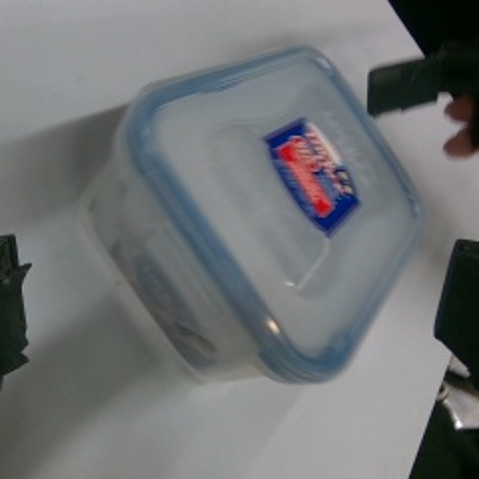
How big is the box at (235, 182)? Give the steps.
Real span ≈ 9.2 cm
Edges: (161, 82), (355, 343)
Span in pixels = √((355 − 161)² + (343 − 82)²) = 325 px
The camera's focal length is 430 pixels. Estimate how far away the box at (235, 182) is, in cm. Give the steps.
Distance from the camera = focal length × real span / span in pixels = 430 × 9.2 / 325 = 12.2 cm
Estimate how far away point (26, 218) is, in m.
0.13
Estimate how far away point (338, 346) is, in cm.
12.1
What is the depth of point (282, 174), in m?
0.13
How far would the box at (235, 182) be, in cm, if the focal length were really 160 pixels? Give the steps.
Distance from the camera = focal length × real span / span in pixels = 160 × 9.2 / 325 = 4.5 cm
